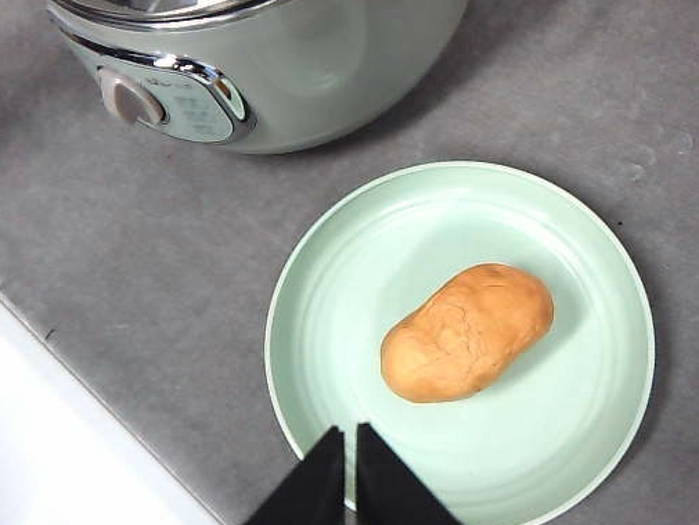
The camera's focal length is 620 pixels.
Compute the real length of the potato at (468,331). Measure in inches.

My estimate is 3.5 in.

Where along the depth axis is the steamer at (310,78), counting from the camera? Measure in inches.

The camera is 12.6 in from the steamer at (310,78).

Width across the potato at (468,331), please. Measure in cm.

Around 5.0 cm, I'd say.

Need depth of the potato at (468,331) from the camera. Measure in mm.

Estimated at 295 mm.

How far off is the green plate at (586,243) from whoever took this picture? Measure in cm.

It's roughly 33.3 cm from the lens.

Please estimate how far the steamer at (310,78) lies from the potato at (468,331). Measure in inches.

Approximately 5.9 in.

